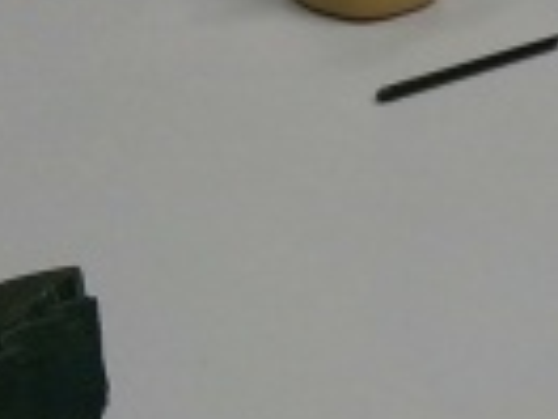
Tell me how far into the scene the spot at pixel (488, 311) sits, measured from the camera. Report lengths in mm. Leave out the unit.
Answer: 259
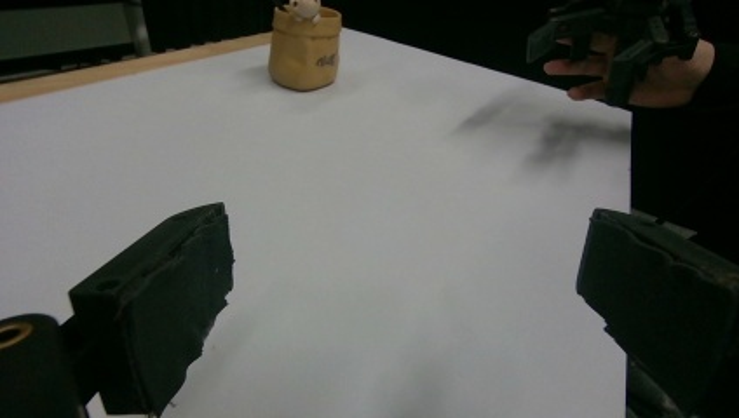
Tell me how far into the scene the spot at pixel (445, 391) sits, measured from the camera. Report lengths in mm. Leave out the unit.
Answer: 177
